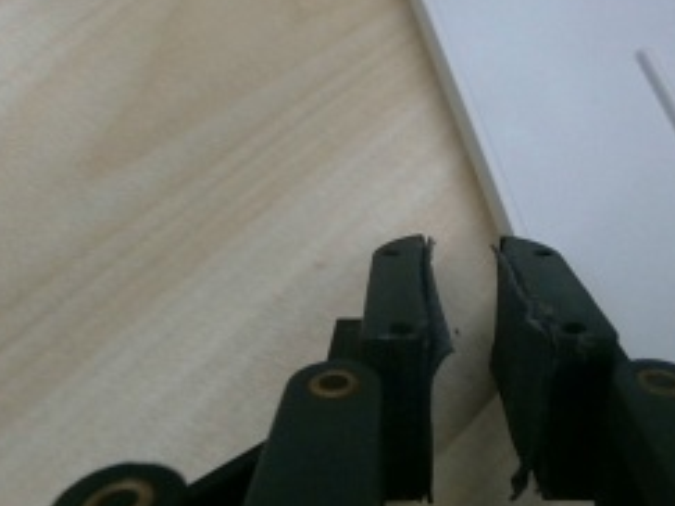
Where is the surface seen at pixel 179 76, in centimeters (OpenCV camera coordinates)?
(-3.4, -3.9, 13.7)

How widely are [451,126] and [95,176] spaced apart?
74 mm

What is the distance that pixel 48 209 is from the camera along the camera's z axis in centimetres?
12.6

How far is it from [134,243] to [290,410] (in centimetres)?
6.9

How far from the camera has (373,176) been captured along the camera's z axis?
0.411ft

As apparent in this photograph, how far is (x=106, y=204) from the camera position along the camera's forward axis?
126 millimetres

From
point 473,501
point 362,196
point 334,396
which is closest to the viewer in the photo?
point 334,396

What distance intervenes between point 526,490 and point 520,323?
39 mm

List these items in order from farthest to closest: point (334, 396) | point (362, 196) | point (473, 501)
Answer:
point (362, 196)
point (473, 501)
point (334, 396)

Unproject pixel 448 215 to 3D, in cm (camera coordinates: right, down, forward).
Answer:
(2.3, -0.8, 12.1)

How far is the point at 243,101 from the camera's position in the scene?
13.4 cm

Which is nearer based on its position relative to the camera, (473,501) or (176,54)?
(473,501)

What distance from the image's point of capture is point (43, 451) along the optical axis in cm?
10.9

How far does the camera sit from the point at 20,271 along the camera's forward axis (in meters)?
0.122

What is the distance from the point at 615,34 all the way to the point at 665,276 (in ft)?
0.216

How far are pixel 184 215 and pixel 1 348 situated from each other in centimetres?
3.9

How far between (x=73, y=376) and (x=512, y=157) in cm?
9.4

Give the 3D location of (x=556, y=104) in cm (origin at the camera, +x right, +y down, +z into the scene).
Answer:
(4.9, -3.3, 12.8)

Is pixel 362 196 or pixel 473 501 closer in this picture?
pixel 473 501

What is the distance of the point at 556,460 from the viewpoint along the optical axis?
0.073 metres

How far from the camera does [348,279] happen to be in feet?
0.385

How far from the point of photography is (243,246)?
0.121 meters

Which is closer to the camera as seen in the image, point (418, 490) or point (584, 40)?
point (418, 490)
